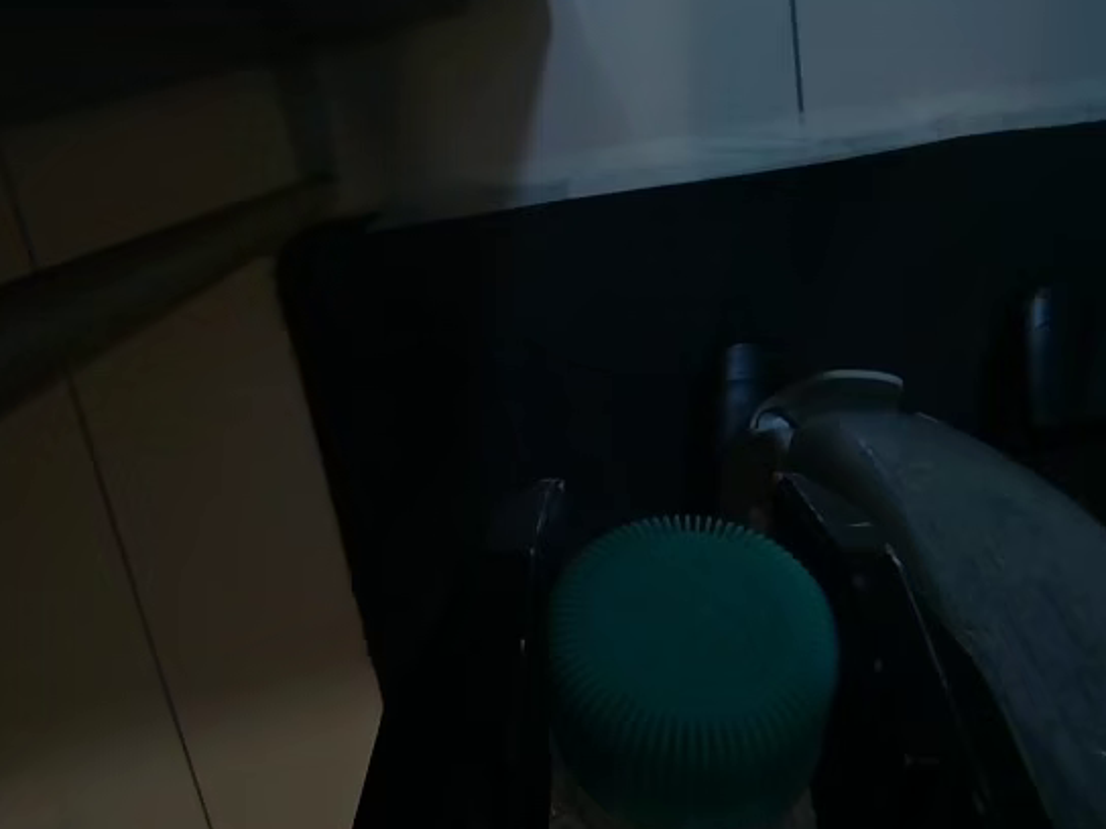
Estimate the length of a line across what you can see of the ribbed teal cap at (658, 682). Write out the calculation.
True size ≈ 2.6 cm
Edge pixels: (551, 682), (836, 682)
Apparent size = 836 - 551 = 285 px
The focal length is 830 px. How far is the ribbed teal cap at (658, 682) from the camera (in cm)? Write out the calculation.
Distance from the camera = focal length × true size / apparent size = 830 × 2.6 / 285 = 7.6 cm
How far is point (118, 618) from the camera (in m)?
0.710
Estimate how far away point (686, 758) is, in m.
0.068
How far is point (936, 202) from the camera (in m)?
0.613
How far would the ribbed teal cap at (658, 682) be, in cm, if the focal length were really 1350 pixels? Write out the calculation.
Distance from the camera = focal length × true size / apparent size = 1350 × 2.6 / 285 = 12.3 cm
